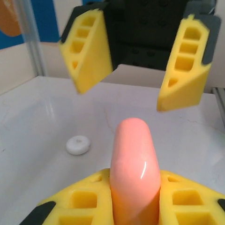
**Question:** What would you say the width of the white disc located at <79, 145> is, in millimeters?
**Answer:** About 47 millimeters.

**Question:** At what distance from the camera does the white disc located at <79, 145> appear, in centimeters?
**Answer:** About 38 centimeters.

